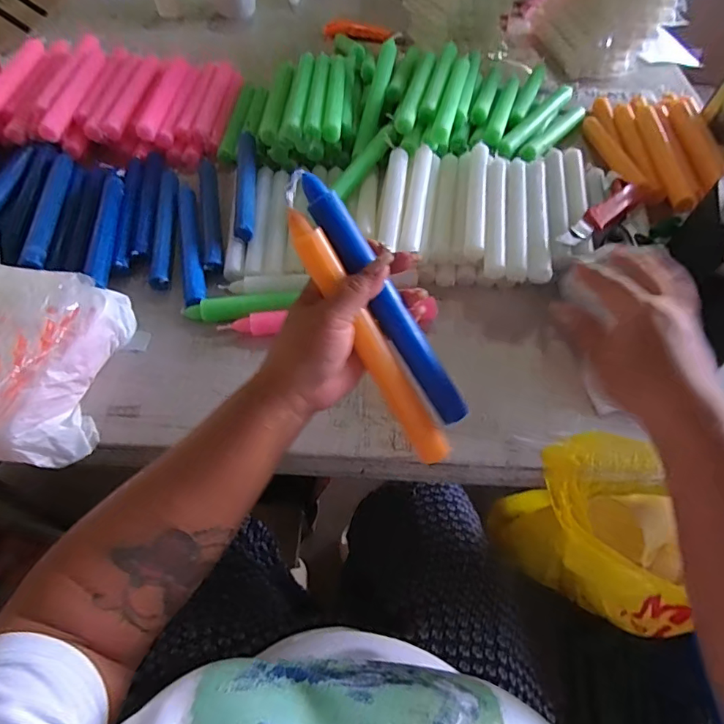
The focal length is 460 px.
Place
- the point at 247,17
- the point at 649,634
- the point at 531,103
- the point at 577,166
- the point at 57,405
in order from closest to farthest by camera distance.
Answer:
1. the point at 57,405
2. the point at 649,634
3. the point at 577,166
4. the point at 531,103
5. the point at 247,17

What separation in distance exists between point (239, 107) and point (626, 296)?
62.2 cm

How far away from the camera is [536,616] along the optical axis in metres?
0.94

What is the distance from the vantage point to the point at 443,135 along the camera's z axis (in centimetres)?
57.0

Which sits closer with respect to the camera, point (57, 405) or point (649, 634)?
point (57, 405)

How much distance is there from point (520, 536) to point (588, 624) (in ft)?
1.52

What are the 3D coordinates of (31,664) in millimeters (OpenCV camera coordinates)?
(-176, 162, 243)

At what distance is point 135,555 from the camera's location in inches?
10.83

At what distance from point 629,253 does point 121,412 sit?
45.8 centimetres

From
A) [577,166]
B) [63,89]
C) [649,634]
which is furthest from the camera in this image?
[63,89]

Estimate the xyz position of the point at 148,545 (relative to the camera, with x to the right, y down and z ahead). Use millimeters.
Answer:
(-130, 111, 278)

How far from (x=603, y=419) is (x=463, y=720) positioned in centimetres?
29.9

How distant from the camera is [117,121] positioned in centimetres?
61.0

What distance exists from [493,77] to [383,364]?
25.09 inches

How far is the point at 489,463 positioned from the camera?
409 mm

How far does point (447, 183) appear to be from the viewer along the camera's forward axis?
1.895 ft

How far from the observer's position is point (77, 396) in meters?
0.42

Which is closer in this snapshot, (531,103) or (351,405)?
(351,405)

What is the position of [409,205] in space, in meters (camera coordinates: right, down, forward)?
(0.054, -0.177, 0.524)

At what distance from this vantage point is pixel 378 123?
632 millimetres

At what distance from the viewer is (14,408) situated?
1.236ft

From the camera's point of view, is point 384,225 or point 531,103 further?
point 531,103

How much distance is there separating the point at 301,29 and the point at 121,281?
2.378ft
